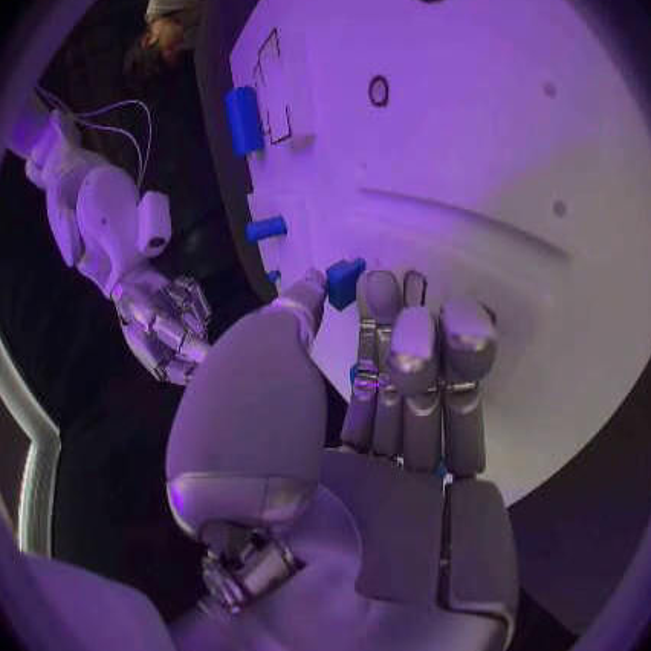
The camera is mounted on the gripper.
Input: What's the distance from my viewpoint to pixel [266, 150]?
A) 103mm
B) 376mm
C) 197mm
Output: C
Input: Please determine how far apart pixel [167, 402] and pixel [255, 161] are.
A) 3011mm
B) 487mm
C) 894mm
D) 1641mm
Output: C
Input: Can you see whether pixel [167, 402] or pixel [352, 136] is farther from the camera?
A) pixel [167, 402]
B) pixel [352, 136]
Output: A
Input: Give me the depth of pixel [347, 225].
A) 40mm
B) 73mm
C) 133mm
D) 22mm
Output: C
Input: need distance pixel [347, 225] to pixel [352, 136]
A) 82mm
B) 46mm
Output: B
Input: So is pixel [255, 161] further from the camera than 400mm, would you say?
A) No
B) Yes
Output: A
